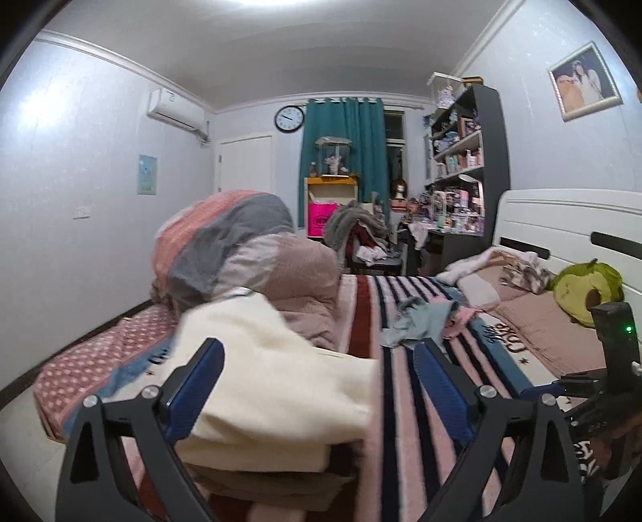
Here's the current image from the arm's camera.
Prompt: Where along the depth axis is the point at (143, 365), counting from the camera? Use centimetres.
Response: 53.1 cm

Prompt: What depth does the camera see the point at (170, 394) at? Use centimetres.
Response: 6.6 cm

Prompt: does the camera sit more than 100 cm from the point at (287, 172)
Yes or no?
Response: Yes

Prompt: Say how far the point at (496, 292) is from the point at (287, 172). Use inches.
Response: 115.7 in

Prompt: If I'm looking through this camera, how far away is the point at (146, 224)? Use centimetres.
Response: 205.5 cm

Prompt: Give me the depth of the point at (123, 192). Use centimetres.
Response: 167.3 cm

